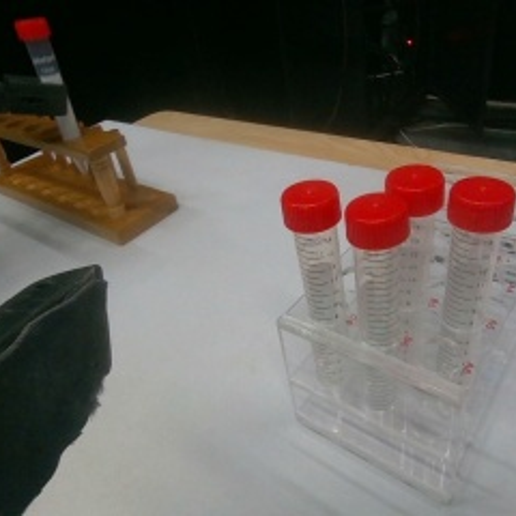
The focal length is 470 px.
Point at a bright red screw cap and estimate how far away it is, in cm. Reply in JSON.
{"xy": [416, 181], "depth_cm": 16.3}
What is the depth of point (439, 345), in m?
0.17
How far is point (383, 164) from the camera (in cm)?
49.0
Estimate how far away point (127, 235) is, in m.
0.39
